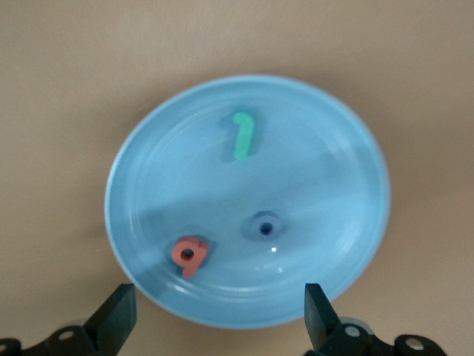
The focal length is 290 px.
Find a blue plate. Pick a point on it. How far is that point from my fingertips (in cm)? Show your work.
Where the fingertips would meet: pixel (221, 289), depth: about 16.4 cm
Blue plate: pixel (309, 177), depth: about 21.3 cm
Forward = object depth - fingertip depth = 21.3 - 16.4 = 4.9 cm
Right of the fingertips: about 6.3 cm
Down from the fingertips: about -6.5 cm
Distance = sqrt(forward^2 + right^2 + down^2) = sqrt(4.9^2 + 6.3^2 + (-6.5)^2) = 10.3 cm
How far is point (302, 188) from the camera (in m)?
0.22
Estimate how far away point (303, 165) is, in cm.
21.0
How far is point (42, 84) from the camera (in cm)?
18.3
